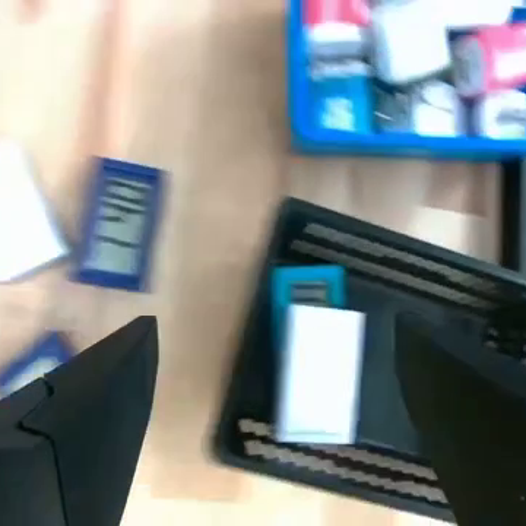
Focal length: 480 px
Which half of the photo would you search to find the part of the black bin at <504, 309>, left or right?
right
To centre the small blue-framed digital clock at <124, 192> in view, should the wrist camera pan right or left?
left
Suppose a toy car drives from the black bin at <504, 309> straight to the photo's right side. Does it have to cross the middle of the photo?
no
